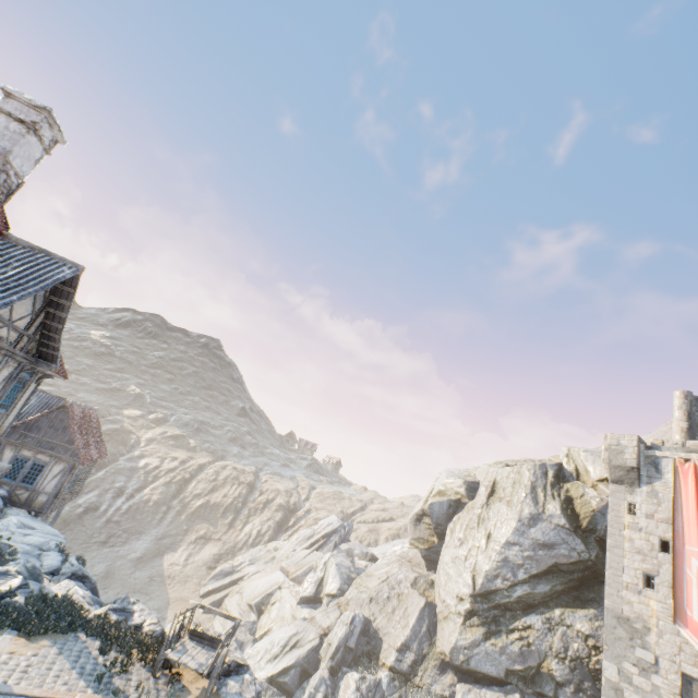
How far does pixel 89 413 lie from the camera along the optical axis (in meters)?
25.1

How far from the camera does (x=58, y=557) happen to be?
1461cm

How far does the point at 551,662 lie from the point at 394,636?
1053 cm

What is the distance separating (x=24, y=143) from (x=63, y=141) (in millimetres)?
1591

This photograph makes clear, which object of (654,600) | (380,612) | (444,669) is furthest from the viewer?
(380,612)

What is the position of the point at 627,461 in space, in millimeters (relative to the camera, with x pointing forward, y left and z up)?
(20359, -16256, -6585)

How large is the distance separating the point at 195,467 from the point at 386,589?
133 ft

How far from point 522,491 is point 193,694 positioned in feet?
75.3

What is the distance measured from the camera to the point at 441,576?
2727cm

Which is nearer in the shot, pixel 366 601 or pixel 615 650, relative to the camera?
pixel 615 650

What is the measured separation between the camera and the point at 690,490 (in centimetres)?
1795

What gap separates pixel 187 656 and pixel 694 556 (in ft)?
73.4

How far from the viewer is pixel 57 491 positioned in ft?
66.4

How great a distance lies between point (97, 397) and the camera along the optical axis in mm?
66000

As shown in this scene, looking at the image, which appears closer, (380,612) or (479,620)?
(479,620)

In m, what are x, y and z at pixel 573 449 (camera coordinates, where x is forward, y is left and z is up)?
(27.70, -17.79, -8.01)

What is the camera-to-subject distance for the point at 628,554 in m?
18.8

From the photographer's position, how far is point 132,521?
42.0 metres

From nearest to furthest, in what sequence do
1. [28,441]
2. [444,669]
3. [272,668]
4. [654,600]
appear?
[654,600], [28,441], [444,669], [272,668]

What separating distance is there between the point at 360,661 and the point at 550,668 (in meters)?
12.6

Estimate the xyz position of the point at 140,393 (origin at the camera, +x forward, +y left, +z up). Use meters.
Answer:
(77.00, 46.08, -9.75)

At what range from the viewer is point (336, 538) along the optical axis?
39.8 m

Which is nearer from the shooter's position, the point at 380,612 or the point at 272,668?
the point at 272,668
